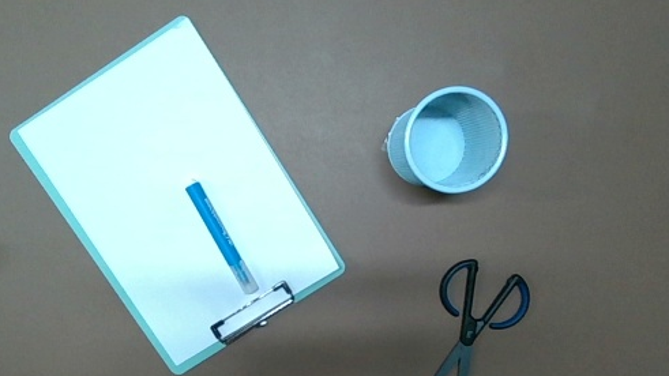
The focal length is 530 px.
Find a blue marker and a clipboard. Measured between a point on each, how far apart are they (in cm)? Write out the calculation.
Blue marker: at (205, 206), depth ~ 53.9 cm
Clipboard: at (158, 123), depth ~ 54.1 cm
Gap in the image plane ~ 9.9 cm
Depth gap = 54.1 - 53.9 = 0.2 cm
Distance = sqrt(gap in the image plane**2 + depth gap**2) = sqrt(9.9**2 + 0.2**2) = 9.9 cm
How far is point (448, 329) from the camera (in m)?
0.573
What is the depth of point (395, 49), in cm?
53.5
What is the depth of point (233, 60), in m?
0.536
